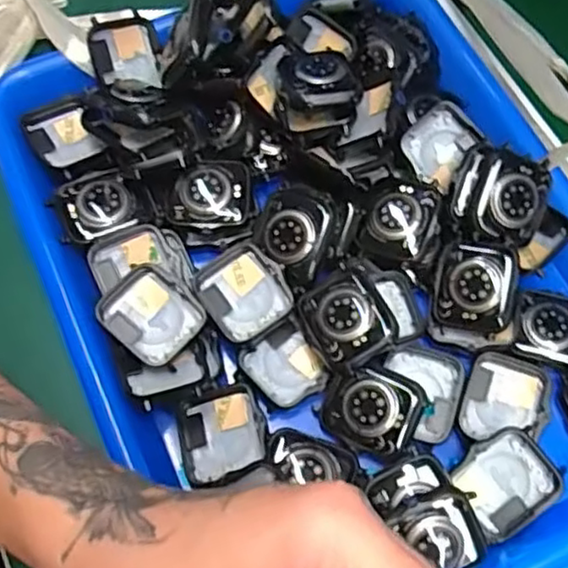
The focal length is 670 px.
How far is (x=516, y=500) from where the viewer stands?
0.287 meters

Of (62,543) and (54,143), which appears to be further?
(54,143)

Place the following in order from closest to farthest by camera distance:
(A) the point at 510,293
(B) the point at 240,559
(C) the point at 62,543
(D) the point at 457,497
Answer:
(B) the point at 240,559
(C) the point at 62,543
(D) the point at 457,497
(A) the point at 510,293

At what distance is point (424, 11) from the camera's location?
39.3 cm

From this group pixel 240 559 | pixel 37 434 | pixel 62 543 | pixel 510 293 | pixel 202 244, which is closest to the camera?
pixel 240 559

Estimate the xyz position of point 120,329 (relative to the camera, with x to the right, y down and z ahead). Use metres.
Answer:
(-0.074, 0.021, 0.309)

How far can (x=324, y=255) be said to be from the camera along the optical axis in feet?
1.062

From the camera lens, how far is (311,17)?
0.348 meters

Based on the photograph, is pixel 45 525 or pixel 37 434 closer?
pixel 45 525

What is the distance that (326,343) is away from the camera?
0.979 feet

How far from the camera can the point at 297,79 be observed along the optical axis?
327 millimetres

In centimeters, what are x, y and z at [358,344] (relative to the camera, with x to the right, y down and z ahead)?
(3.4, 2.7, 29.7)

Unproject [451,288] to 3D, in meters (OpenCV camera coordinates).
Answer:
(0.079, 0.002, 0.312)

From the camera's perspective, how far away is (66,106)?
0.364 metres

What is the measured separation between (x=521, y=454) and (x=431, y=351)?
0.200ft

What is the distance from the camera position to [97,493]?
0.213 metres

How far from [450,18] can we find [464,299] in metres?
0.185

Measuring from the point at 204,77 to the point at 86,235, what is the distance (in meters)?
0.100

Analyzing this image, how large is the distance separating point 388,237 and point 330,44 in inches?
4.39

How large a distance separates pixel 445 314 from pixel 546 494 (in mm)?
92

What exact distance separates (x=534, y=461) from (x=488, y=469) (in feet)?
0.066

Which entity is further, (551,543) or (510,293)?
(510,293)

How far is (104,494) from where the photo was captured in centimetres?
21.3
